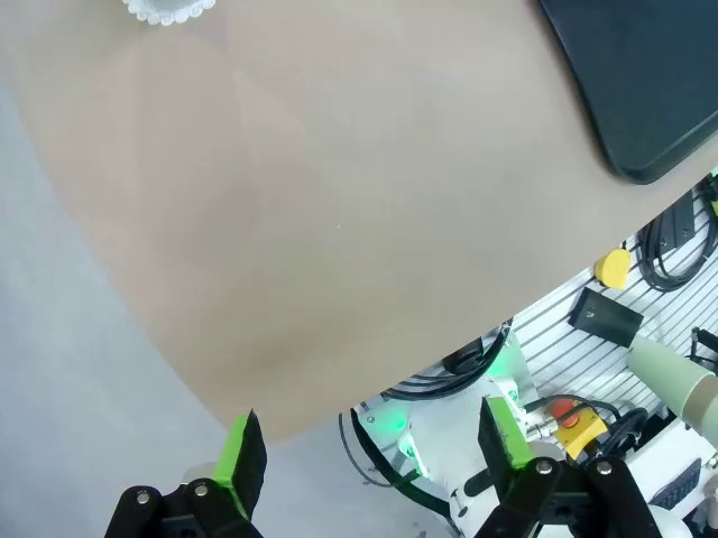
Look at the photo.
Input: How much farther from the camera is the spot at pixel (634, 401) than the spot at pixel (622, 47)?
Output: 0.33 m
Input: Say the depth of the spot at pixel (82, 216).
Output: 0.27 m
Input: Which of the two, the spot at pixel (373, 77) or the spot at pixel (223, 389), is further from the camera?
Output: The spot at pixel (223, 389)
